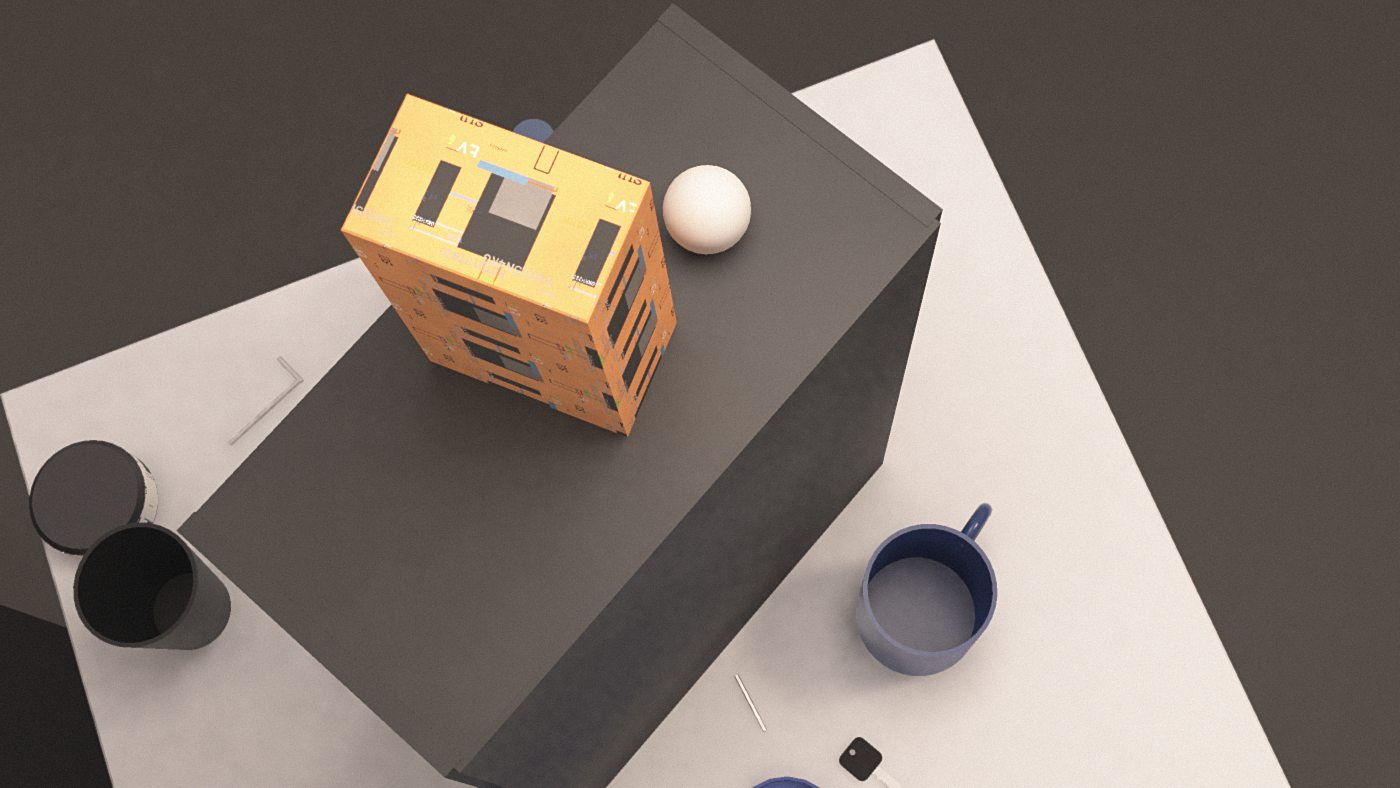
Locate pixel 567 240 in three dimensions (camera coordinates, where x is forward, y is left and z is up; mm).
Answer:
(623, 48, 55)

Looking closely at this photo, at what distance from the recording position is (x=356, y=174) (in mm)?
2233

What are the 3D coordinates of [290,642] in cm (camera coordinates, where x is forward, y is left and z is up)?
(124.6, 29.4, -17.9)

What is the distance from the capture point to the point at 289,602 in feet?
2.499

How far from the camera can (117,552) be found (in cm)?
118.0

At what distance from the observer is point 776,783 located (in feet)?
3.938

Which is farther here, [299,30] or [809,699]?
[299,30]

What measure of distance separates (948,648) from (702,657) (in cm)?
18.3

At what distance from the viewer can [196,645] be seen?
1.227 metres

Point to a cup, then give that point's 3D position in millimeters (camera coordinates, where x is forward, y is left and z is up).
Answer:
(149, 591), at (1243, 395, -142)

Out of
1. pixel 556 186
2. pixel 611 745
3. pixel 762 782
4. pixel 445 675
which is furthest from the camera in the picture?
pixel 762 782

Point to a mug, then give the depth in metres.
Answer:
(927, 596), 1.229 metres

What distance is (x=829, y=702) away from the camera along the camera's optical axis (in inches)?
47.90

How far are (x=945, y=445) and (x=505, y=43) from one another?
1207 mm

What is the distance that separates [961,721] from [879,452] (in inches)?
7.77

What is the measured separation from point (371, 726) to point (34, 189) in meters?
1.300

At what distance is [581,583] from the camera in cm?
75.8

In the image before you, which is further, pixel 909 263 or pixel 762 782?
pixel 762 782

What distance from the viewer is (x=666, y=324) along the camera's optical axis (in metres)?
0.765
